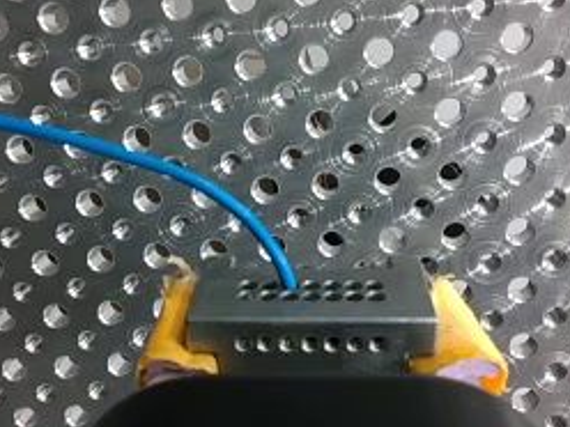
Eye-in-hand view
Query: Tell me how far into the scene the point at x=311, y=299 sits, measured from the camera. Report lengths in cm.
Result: 12.6cm
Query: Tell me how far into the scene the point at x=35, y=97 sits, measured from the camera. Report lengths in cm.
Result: 22.6cm
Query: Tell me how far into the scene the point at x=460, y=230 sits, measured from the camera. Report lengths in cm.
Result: 22.3cm
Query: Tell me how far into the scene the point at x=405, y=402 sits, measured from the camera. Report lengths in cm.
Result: 8.1cm
